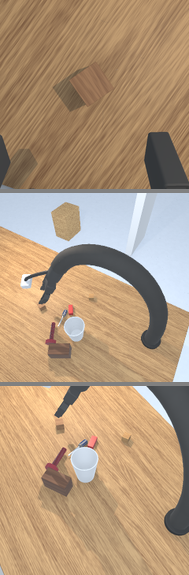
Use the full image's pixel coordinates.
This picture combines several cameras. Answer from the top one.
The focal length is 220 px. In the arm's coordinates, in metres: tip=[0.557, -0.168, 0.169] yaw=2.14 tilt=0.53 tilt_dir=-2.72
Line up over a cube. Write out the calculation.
Cube: at (91, 84)
Going straight down, the gripper lands at: (77, 112)
Offset right in the image ≈ 0.014 m
Offset up in the image ≈ 0.030 m
Image right, in the arm's axes = (cos(yaw), sin(yaw)) = (cos(2.14), sin(2.14)) = (-0.539, 0.842)
Image up, in the arm's axes = (-sin(yaw), cos(yaw)) = (-0.842, -0.539)
Move = offset right · image right + offset up · image up = 0.014 · (-0.539, 0.842) + 0.030 · (-0.842, -0.539) = (-0.033, -0.004) m
Goal = tip + move = (0.557, -0.168) + (-0.033, -0.004) = (0.524, -0.172) m
Distance to move = √((-0.033)² + (-0.004)²) = 0.033 m
Lined up to begin with (within 0.02 m)? 0.033 ≥ 0.02, so no
